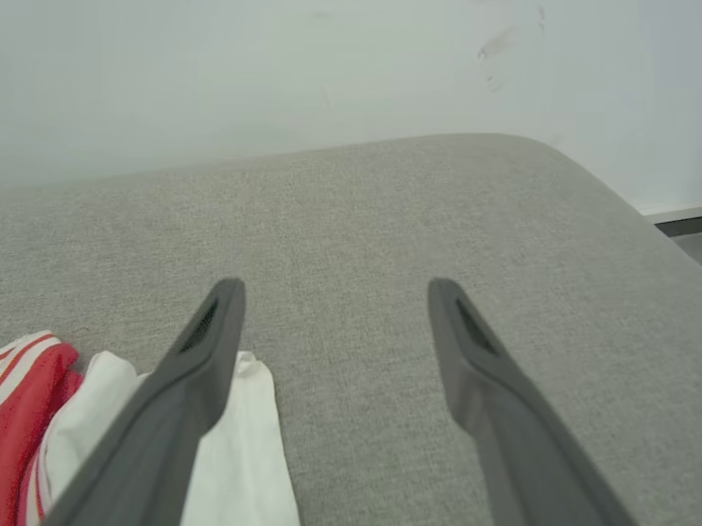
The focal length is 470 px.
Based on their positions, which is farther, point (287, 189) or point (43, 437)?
point (287, 189)

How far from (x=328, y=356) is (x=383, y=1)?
413mm

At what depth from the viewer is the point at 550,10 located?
528mm

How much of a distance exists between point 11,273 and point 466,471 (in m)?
0.276

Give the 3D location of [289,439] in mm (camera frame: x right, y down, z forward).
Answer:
(-26, 75, 194)

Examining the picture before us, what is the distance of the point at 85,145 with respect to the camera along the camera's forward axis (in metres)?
0.504

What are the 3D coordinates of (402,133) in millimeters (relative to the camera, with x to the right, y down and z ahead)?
(64, -163, 585)

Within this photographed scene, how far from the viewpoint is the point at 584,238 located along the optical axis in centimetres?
30.4

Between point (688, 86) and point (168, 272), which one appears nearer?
point (168, 272)

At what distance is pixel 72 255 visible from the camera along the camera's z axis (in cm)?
28.2

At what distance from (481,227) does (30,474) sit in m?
0.272

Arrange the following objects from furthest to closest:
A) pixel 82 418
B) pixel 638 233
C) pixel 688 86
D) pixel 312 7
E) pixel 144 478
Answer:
1. pixel 688 86
2. pixel 312 7
3. pixel 638 233
4. pixel 82 418
5. pixel 144 478

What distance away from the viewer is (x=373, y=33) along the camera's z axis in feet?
1.646

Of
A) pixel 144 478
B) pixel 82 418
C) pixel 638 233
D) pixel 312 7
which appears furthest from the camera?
pixel 312 7

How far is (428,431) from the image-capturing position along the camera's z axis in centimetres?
19.8

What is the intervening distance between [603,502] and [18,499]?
0.637ft

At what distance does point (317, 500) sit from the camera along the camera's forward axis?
0.177 m

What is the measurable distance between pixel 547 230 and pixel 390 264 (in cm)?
11.2

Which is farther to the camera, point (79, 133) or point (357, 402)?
point (79, 133)

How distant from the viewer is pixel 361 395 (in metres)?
0.210

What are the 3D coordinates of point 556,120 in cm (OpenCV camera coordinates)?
(27.3, -19.0, 62.2)

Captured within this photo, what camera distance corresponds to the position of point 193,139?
52.9cm

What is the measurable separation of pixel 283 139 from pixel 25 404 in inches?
16.85
